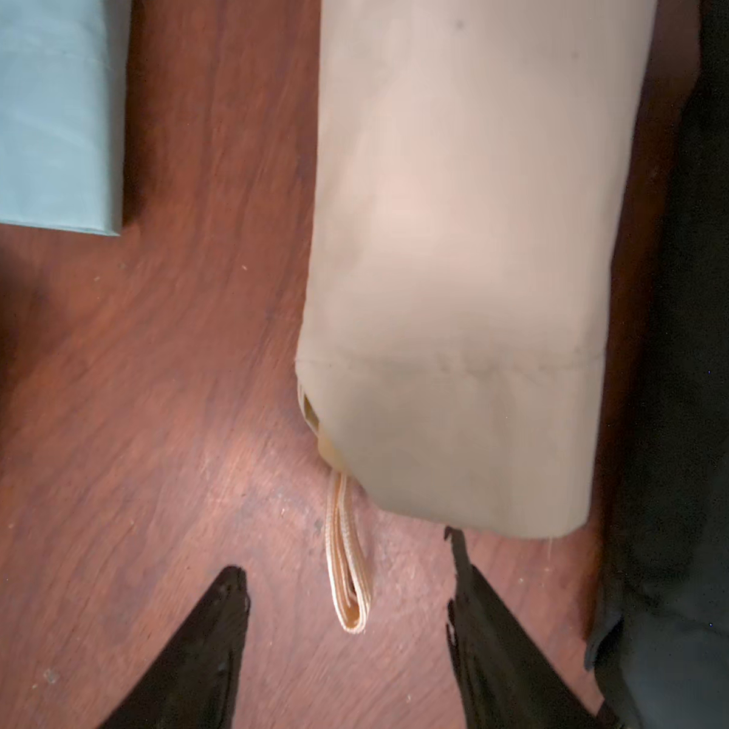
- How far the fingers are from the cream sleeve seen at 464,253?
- 7.5 cm
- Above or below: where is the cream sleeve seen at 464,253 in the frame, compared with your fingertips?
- above
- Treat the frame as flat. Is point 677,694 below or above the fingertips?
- below
